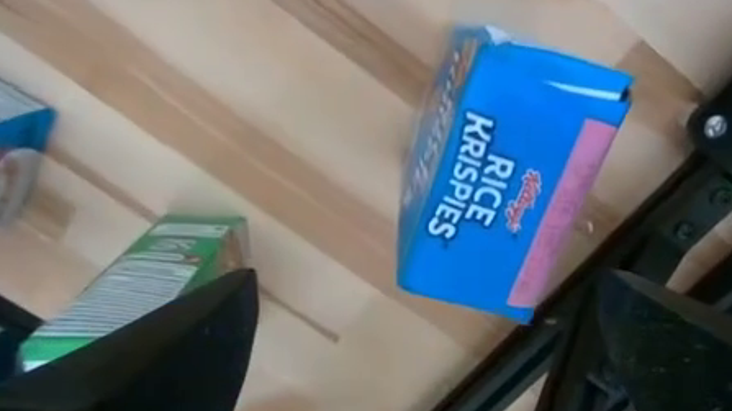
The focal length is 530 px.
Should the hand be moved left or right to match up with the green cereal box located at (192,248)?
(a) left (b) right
a
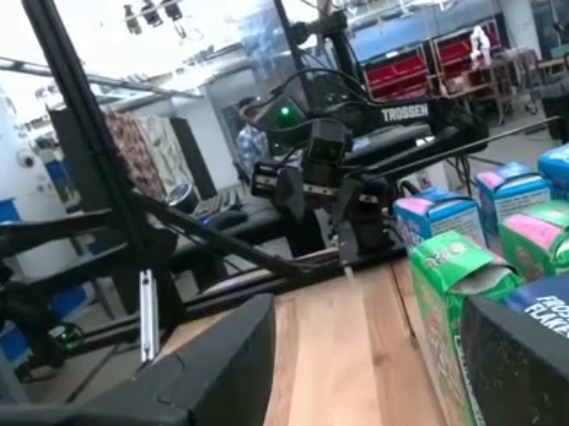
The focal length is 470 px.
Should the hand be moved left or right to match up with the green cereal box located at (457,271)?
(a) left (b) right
b
